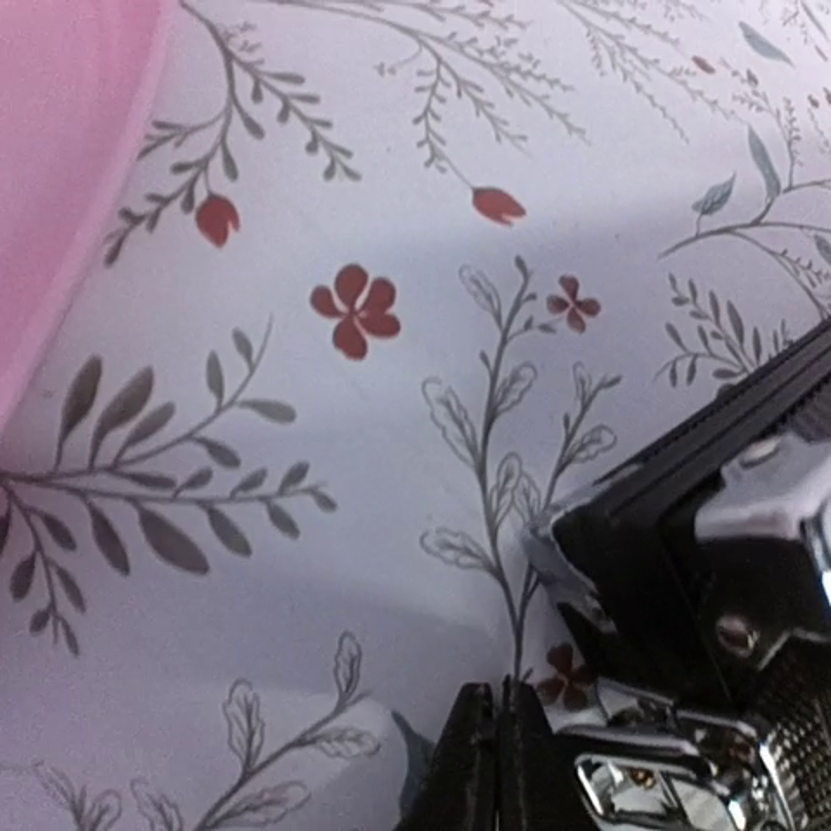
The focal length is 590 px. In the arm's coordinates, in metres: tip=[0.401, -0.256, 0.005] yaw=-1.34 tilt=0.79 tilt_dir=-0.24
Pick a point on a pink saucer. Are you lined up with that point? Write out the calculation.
Pink saucer: at (54, 78)
Where the gripper would land if lowered vertically: (489, 701)
Gap right in the picture ≈ -0.094 m
Gap up in the picture ≈ 0.106 m
Picture right, in the arm's axes = (cos(yaw), sin(yaw)) = (cos(-1.34), sin(-1.34)) = (0.229, -0.973)
Picture up, in the arm's axes = (-sin(yaw), cos(yaw)) = (0.973, 0.229)
Move = gap right * picture right + gap up * picture up = -0.094 * (0.229, -0.973) + 0.106 * (0.973, 0.229) = (0.082, 0.116) m
Goal = tip + move = (0.401, -0.256) + (0.082, 0.116) = (0.483, -0.140) m
Length of the move = sqrt(0.082^2 + 0.116^2) = 0.142 m
Lined up (within 0.02 m)? 0.142 >= 0.02, so no
